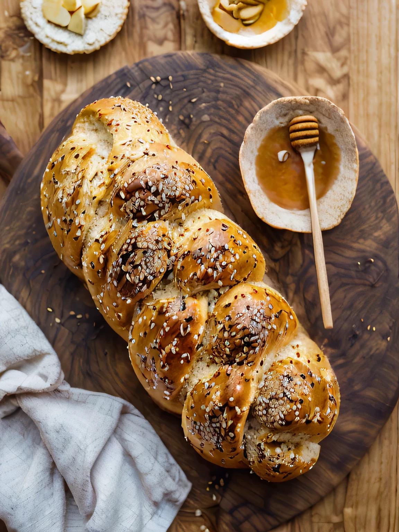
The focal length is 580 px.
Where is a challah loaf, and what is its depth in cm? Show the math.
Pixel: (187, 292)
Opposite edges: (76, 119), (304, 470)
Apparent size = sqrt((304 - 76)^2 + (470 - 119)^2) = 419 px
True size ≈ 28.8 cm
Depth = focal length * true size / apparent size = 580 * 28.8 / 419 = 39.9 cm
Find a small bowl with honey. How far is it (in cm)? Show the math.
Pixel: (288, 167)
Opposite edges: (294, 96), (303, 231)
Apparent size = sqrt((303 - 294)^2 + (231 - 96)^2) = 135 px
True size ≈ 10.6 cm
Depth = focal length * true size / apparent size = 580 * 10.6 / 135 = 45.5 cm
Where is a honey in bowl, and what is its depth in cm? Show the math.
Pixel: (293, 169)
Opposite edges: (256, 175), (339, 159)
Apparent size = sqrt((339 - 256)^2 + (175 - 159)^2) = 85 px
True size ≈ 6.7 cm
Depth = focal length * true size / apparent size = 580 * 6.7 / 85 = 45.7 cm
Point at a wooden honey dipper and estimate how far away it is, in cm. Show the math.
Pixel: (308, 150)
Opposite edges: (301, 116), (329, 327)
Apparent size = sqrt((329 - 301)^2 + (327 - 116)^2) = 213 px
True size ≈ 16.3 cm
Depth = focal length * true size / apparent size = 580 * 16.3 / 213 = 44.4 cm
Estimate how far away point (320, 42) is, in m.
0.484
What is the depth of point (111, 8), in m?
0.463
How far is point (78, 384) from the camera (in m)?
0.467
